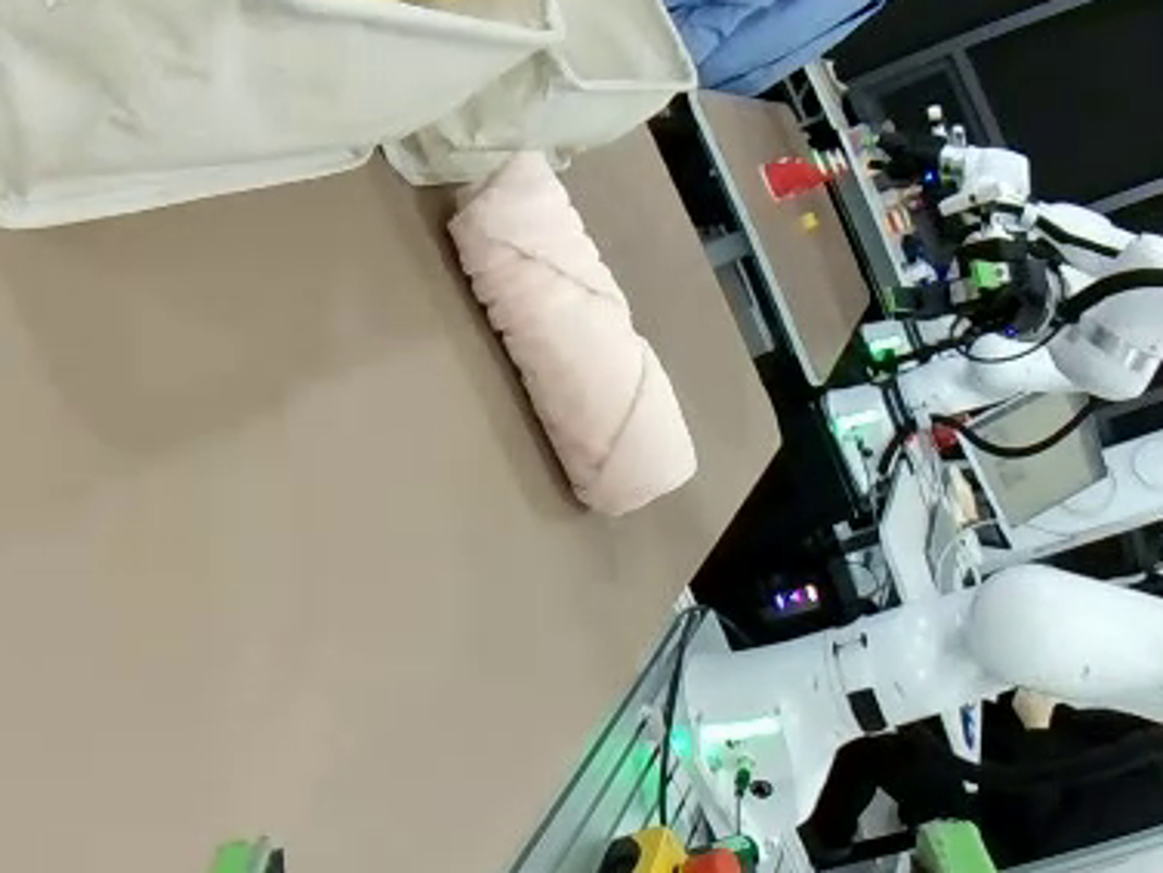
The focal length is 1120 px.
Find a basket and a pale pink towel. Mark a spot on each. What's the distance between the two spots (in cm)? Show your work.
Basket: pixel (115, 63), depth ~ 30.5 cm
Pale pink towel: pixel (603, 396), depth ~ 62.9 cm
Difference across the image ~ 16.9 cm
Depth difference = 62.9 - 30.5 = 32.4 cm
Straight-line distance = sqrt(difference across the image**2 + depth difference**2) = sqrt(16.9**2 + 32.4**2) = 36.5 cm
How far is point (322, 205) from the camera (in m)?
0.530
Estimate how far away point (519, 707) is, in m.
0.546
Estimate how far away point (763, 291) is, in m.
2.022
